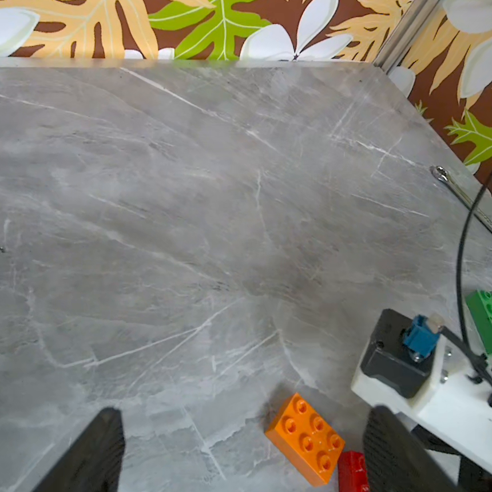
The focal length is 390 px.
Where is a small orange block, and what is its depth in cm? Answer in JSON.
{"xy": [301, 434], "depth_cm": 27.4}
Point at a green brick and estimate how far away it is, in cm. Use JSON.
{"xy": [484, 303], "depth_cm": 42.6}
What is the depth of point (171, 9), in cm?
47.4
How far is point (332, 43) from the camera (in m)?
0.672
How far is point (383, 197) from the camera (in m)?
0.501
